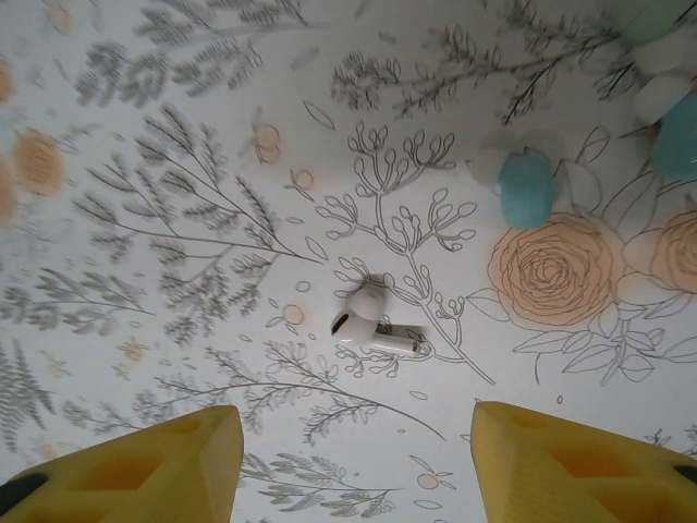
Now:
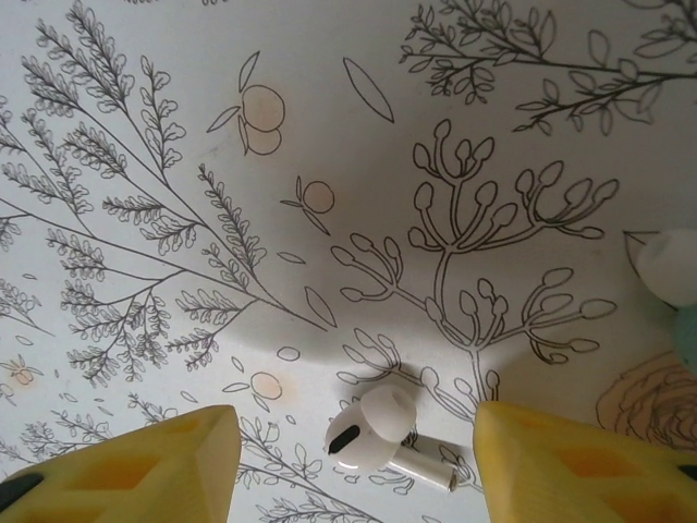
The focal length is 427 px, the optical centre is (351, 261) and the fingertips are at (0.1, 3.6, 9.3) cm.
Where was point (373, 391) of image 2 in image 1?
[355, 294]
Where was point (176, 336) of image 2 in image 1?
[233, 292]
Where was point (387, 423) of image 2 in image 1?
[364, 307]
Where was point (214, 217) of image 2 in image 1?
[248, 206]
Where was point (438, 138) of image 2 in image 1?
[359, 132]
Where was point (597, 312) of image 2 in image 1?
[467, 211]
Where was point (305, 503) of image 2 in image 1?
[332, 405]
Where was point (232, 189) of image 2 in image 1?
[256, 186]
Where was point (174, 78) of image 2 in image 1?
[218, 131]
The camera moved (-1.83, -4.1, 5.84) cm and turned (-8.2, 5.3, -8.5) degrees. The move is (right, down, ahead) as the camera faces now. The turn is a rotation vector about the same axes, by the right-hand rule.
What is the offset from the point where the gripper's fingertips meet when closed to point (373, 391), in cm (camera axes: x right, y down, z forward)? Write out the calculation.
Match in image 1: (355, 294)
Lens distortion: small
Without the rotation = (355, 294) rotated by (8.2, -5.3, 8.5) degrees = (315, 230)
Disparity in y = 230 − 391 = -161 px
Pixels from centre = 230 − 261 = -31 px
Depth = (focal length × move down − pixels from centre × move ahead) / disparity = (427 × (-4.1) − (-31) × 5.84) / (-161) = (-1750.7 − (-181.04)) / (-161) = -1569.66 / (-161) = 9.7 cm
Right of the camera = (x − centre x) × depth / focal length = (373 − 351) × 9.7 / 427 = 0.5 cm
Down from the camera = (y − centre y) × depth / focal length = (391 − 261) × 9.7 / 427 = 3.0 cm
From the fingertips = (right, down, depth) − fingertips = (0.5, 3.0, 9.7) − (0.1, 3.6, 9.3) = (0.4, -0.6, 0.4) cm
Would closing now pinch that exact spot? maybe
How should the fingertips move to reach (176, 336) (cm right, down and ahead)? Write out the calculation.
Match in image 1: (233, 292)
Lens distortion: small
Without the rotation = (233, 292) rotated by (8.2, -5.3, 8.5) degrees = (190, 210)
Disparity in y = 210 − 336 = -126 px
Pixels from centre = 210 − 261 = -51 px
Depth = (focal length × move down − pixels from centre × move ahead) / disparity = (427 × (-4.1) − (-51) × 5.84) / (-126) = (-1750.7 − (-297.84)) / (-126) = -1452.86 / (-126) = 11.5 cm
Right of the camera = (x − centre x) × depth / focal length = (176 − 351) × 11.5 / 427 = -4.7 cm
Down from the camera = (y − centre y) × depth / focal length = (336 − 261) × 11.5 / 427 = 2.0 cm
From the fingertips = (right, down, depth) − fingertips = (-4.7, 2.0, 11.5) − (0.1, 3.6, 9.3) = (-4.8, -1.6, 2.2) cm
Would closing now pinch that exact spot? no
